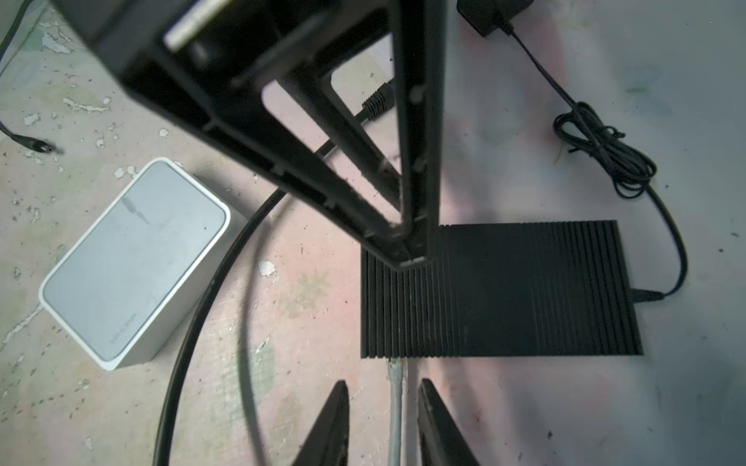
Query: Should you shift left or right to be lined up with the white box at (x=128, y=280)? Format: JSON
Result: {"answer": "left"}
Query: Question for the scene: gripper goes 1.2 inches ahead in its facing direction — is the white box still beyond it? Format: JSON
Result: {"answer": true}
